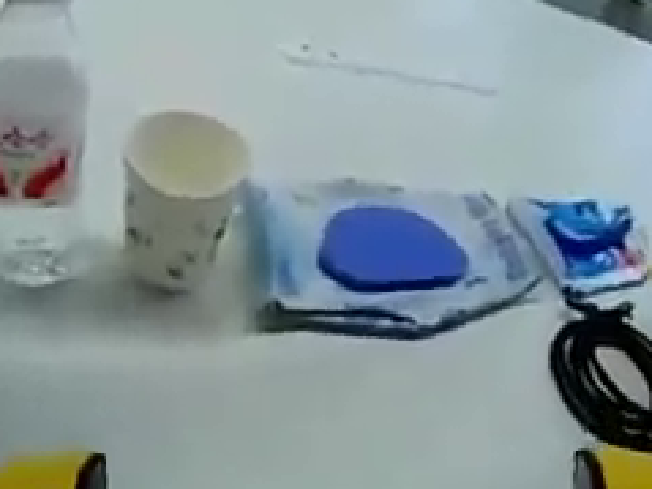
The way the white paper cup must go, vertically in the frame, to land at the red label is up.
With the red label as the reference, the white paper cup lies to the right in the picture.
